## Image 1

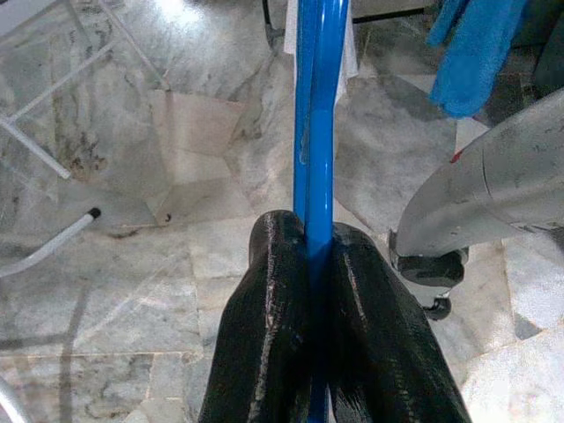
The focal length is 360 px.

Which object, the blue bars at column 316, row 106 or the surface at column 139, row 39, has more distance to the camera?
The surface at column 139, row 39
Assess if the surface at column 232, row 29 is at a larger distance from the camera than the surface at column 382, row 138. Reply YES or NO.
YES
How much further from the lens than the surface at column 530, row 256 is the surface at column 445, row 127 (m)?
0.171 meters
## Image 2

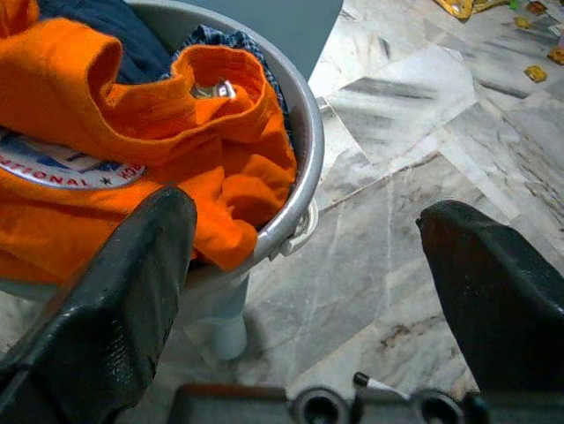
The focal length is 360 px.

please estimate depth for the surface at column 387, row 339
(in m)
0.805 meters
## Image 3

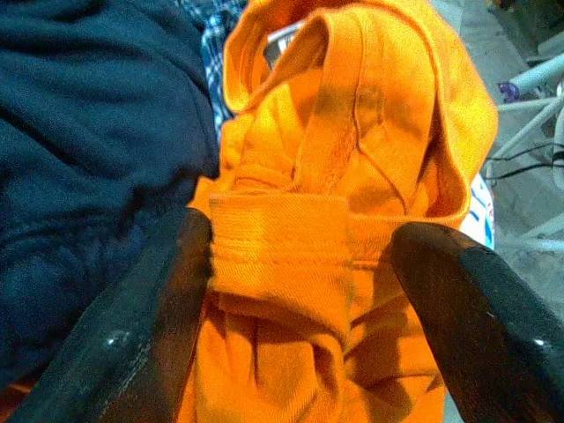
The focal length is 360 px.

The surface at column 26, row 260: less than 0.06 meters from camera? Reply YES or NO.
NO
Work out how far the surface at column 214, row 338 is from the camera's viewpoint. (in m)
0.099 meters
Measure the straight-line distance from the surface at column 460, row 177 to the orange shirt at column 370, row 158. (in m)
0.031 meters
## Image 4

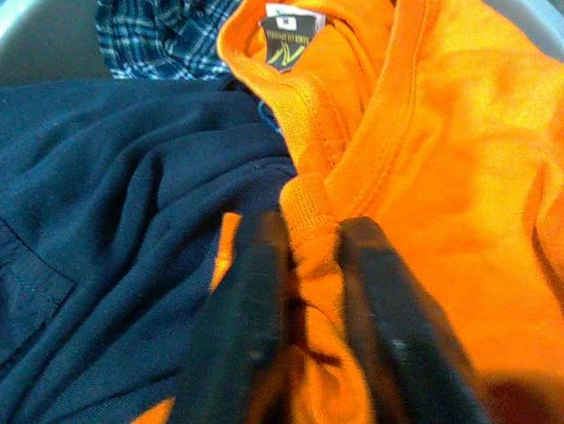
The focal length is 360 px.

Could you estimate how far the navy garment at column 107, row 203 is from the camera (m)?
0.122 meters
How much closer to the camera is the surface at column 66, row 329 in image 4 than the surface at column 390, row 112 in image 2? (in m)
1.041 meters
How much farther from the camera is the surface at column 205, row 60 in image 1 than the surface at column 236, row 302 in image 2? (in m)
0.617 meters
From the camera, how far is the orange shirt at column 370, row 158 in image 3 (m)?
0.114 meters
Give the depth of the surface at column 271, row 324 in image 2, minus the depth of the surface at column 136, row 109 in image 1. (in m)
-0.280 meters
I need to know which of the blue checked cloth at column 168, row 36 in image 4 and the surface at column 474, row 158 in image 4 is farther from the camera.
The blue checked cloth at column 168, row 36 in image 4
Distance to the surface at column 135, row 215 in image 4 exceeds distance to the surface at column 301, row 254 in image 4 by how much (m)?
0.034 meters
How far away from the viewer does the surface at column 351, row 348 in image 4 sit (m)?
0.074 meters
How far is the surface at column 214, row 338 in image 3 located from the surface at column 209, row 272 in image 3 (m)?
0.020 meters
